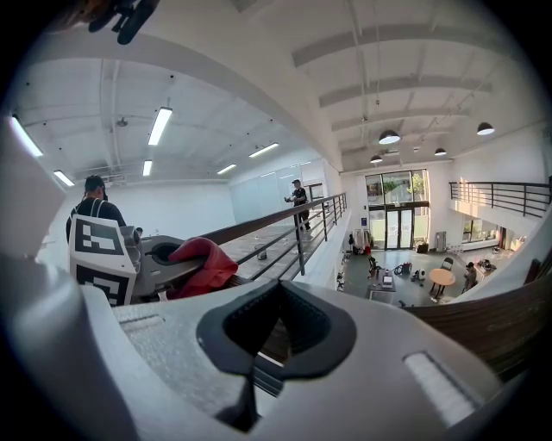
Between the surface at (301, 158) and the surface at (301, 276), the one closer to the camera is the surface at (301, 276).
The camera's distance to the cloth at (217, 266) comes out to 20 cm.
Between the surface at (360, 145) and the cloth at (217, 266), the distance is 745 cm.
